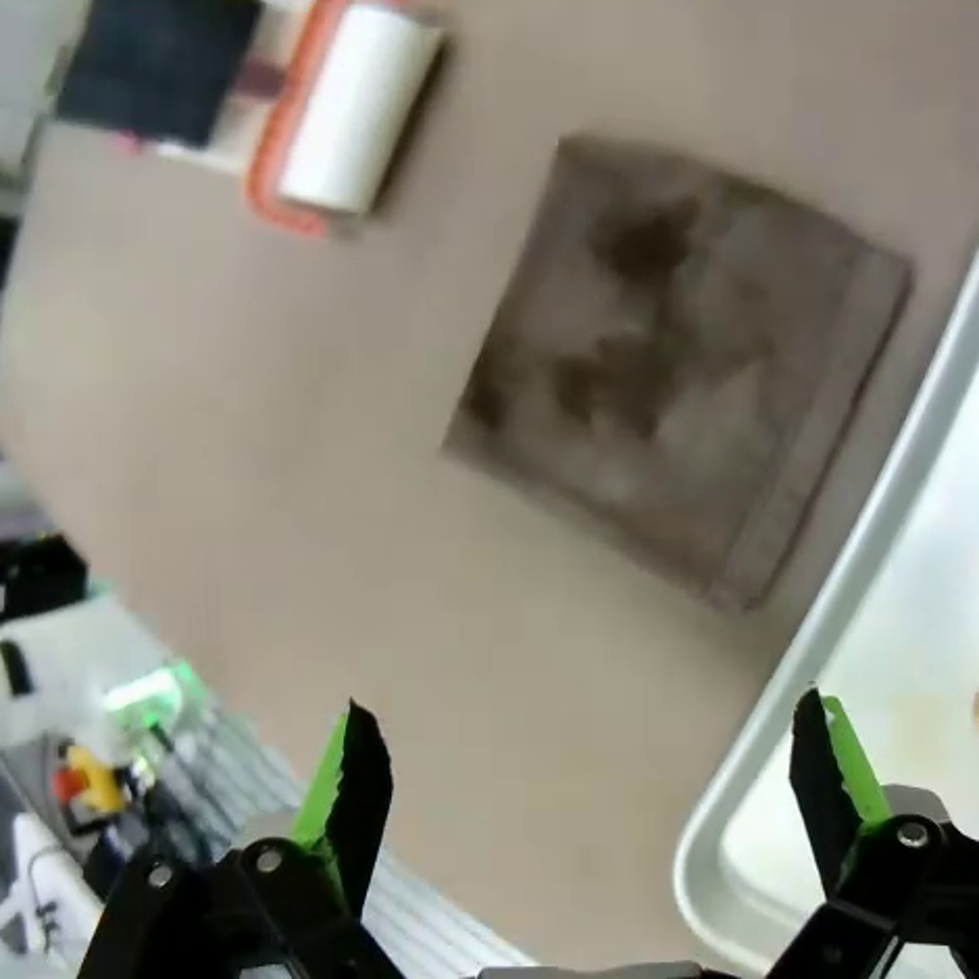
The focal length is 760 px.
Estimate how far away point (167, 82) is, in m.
0.296
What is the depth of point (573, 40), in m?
0.327
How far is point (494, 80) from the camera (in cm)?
34.7
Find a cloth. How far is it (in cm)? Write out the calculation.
Position in the image: (673, 396)
Edge pixels: (595, 519), (751, 182)
Size in pixels = sqrt((751 - 595)**2 + (519 - 182)**2) = 371 px
True size ~ 15.7 cm
Depth = focal length * true size / size in pixels = 760 * 15.7 / 371 = 32.2 cm
